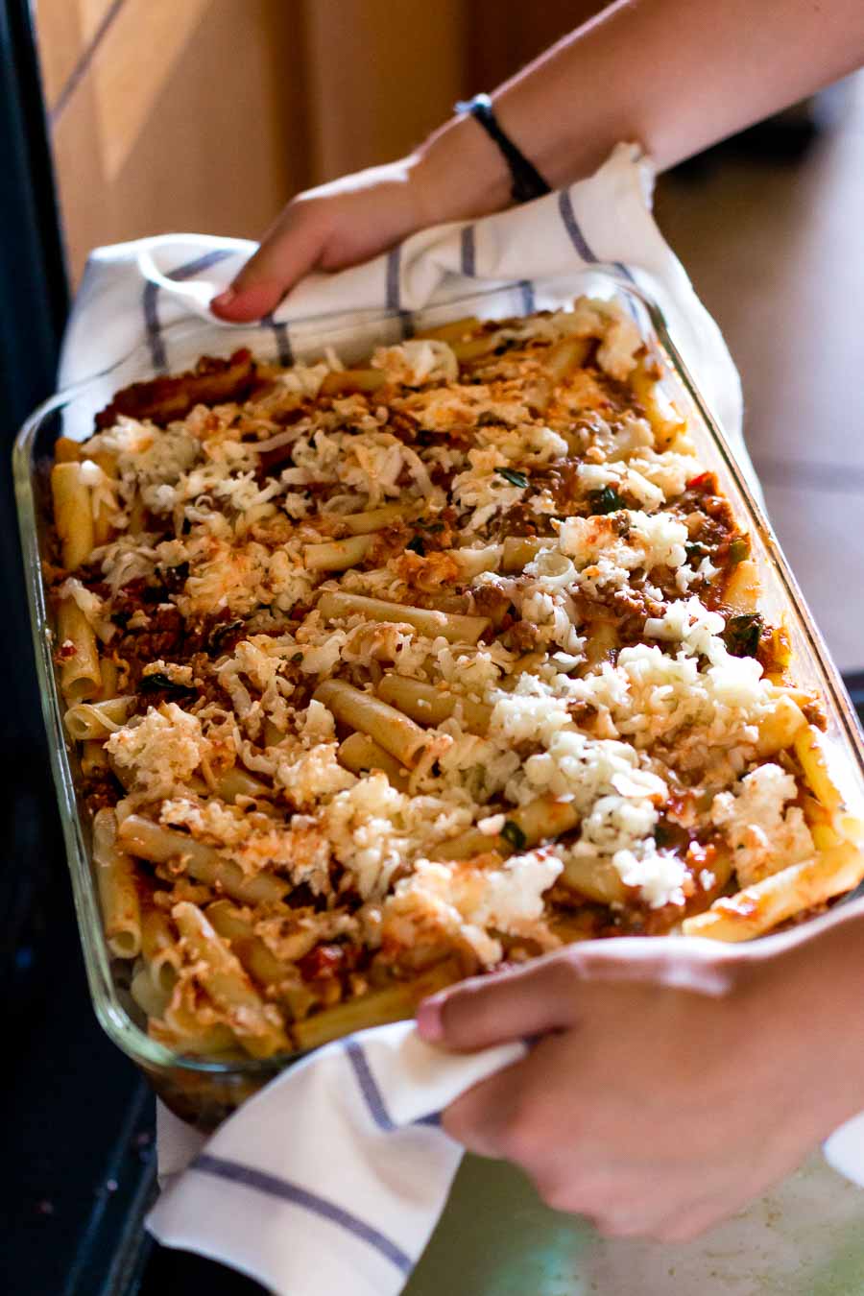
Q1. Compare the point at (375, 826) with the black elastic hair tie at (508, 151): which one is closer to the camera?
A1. The point at (375, 826).

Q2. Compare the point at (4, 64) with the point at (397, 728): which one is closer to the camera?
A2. The point at (397, 728).

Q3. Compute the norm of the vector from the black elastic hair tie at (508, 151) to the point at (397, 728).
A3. 12.7 inches.

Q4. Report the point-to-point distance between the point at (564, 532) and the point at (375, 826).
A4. 5.8 inches.

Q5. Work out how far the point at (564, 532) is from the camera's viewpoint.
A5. 28.5 inches.

